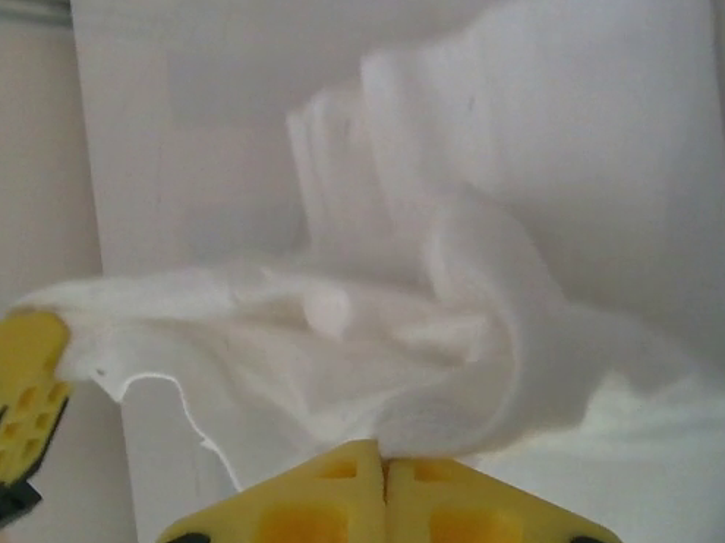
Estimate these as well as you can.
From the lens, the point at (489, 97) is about 20.8 cm away.
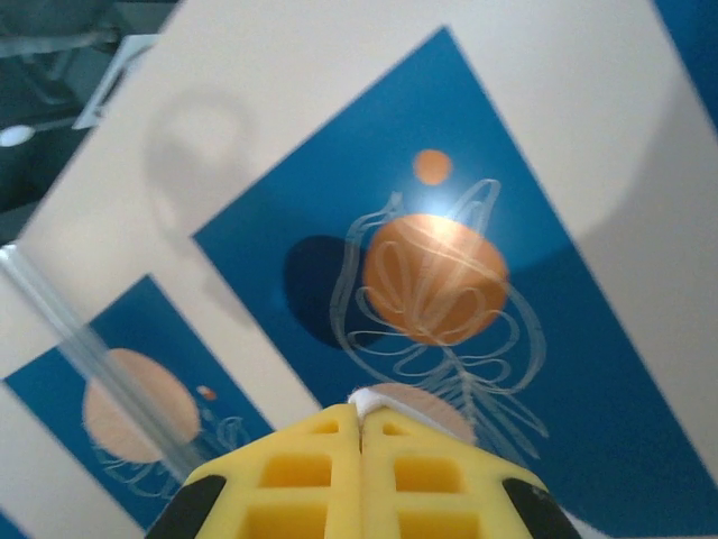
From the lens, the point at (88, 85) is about 280.2 cm away.
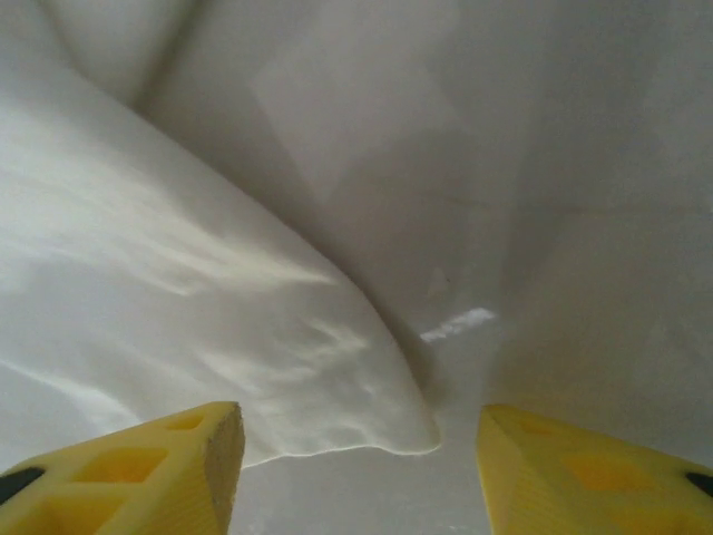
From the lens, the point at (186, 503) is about 6.6 cm away.
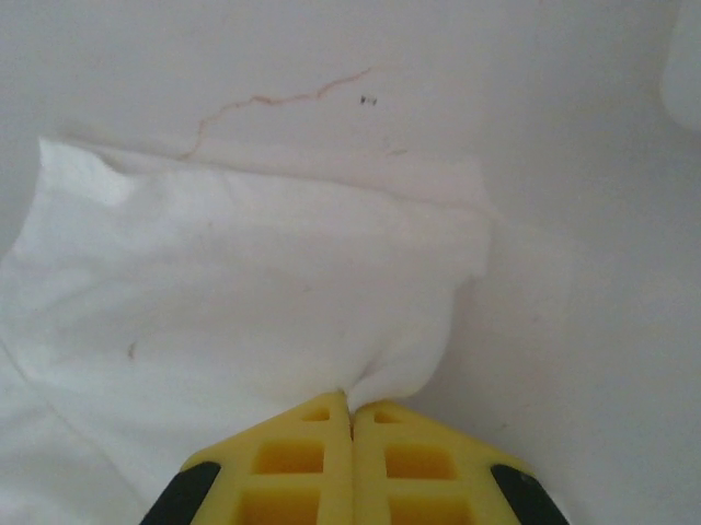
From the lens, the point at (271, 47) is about 17.0 cm away.
